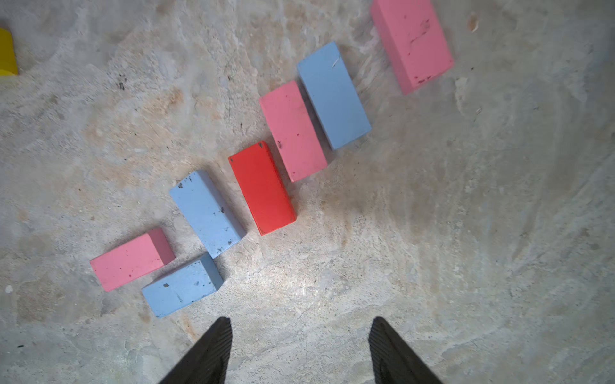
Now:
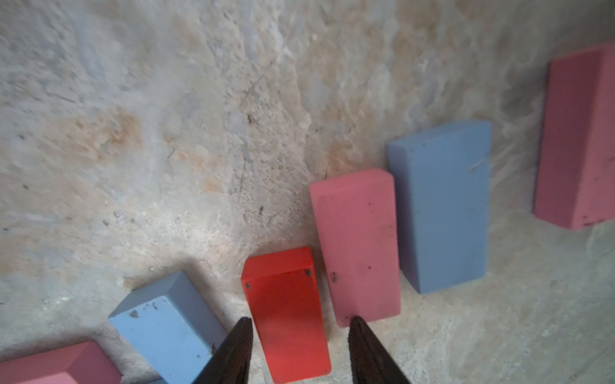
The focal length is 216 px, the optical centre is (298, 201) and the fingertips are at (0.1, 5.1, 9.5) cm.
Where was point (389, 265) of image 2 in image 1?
[308, 131]
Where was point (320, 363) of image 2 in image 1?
[286, 210]
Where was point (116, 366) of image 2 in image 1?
[171, 249]
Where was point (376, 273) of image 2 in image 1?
[303, 137]
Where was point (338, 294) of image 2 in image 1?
[284, 156]
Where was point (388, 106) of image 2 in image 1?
[293, 55]
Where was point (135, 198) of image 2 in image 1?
[181, 130]
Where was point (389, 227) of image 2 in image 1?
[301, 107]
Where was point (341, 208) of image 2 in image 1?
[274, 102]
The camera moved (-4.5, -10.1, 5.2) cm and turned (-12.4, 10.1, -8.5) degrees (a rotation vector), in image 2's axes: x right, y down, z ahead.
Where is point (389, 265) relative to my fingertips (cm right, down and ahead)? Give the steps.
Same point in image 1: (308, 131)
Lens distortion: small
With the camera's turn undone = (308, 131) rotated by (12.4, -10.1, 8.5) degrees = (284, 74)
Parallax in y = 74 - 265 = -191 px
Pixels from centre = 74 - 201 = -127 px
Depth = (focal length * move down - pixels from centre * move ahead) / parallax = (216 * (-10.1) - (-127) * 5.2) / (-191) = (-2181.6 - (-660.4)) / (-191) = -1521.2 / (-191) = 8.0 cm
Right of the camera: about 3.3 cm
Down from the camera: about 2.2 cm
From the fingertips = (right, down, depth) - fingertips = (3.3, 2.2, 8.0) - (0.1, 5.1, 9.5) = (3.2, -2.9, -1.5) cm
Between the fingers? no
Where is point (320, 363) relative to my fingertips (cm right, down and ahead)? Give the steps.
Same point in image 1: (286, 210)
Lens distortion: small
With the camera's turn undone = (286, 210) rotated by (12.4, -10.1, 8.5) degrees = (249, 158)
Parallax in y = 158 - 363 = -205 px
Pixels from centre = 158 - 201 = -43 px
Depth = (focal length * move down - pixels from centre * move ahead) / parallax = (216 * (-10.1) - (-43) * 5.2) / (-205) = (-2181.6 - (-223.6)) / (-205) = -1958 / (-205) = 9.6 cm
Right of the camera: about 1.0 cm
Down from the camera: about 6.6 cm
From the fingertips = (right, down, depth) - fingertips = (1.0, 6.6, 9.6) - (0.1, 5.1, 9.5) = (0.9, 1.5, 0.1) cm
Between the fingers? maybe
